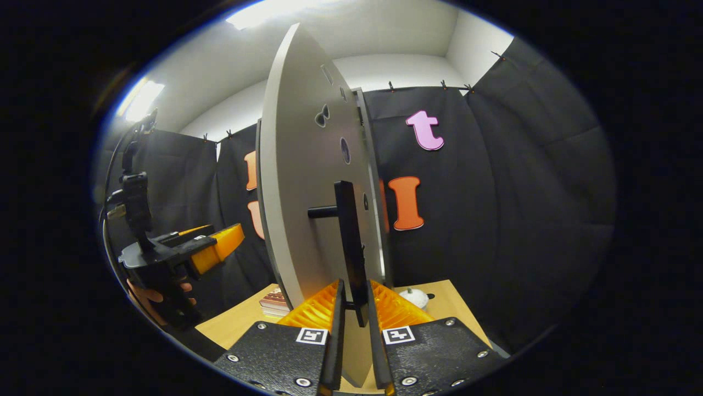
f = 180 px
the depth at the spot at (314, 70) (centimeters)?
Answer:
~16.9 cm
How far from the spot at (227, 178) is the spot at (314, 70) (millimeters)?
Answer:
~887 mm
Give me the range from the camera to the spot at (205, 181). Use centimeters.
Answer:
~73.6 cm
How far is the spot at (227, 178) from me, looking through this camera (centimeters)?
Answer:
~78.5 cm
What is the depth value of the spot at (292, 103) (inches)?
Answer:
~4.8 in
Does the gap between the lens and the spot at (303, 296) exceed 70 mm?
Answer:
yes
